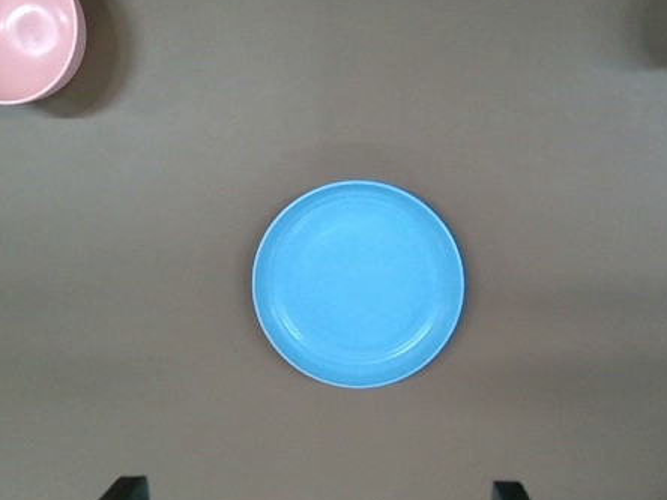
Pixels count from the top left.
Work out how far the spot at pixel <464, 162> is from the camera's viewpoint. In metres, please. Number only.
0.541
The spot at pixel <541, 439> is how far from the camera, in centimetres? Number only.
57.0
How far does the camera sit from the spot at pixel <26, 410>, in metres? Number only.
0.614
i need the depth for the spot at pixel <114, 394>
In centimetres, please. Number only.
60.3
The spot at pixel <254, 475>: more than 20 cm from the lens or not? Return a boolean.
true
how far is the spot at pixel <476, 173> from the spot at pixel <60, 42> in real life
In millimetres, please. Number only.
395
